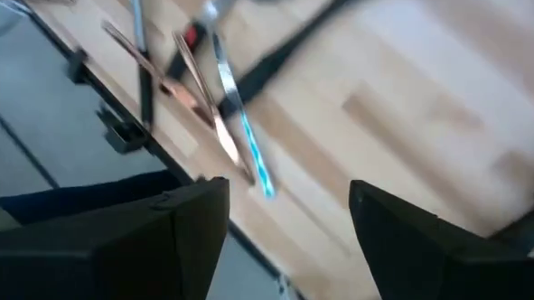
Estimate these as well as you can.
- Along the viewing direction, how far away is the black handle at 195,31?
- 37.6 cm
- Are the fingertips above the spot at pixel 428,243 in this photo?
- Yes
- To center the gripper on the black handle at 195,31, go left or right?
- Left
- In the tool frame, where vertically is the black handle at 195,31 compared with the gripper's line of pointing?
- Up 5.5 cm
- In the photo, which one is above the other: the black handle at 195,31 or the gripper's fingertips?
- The black handle at 195,31
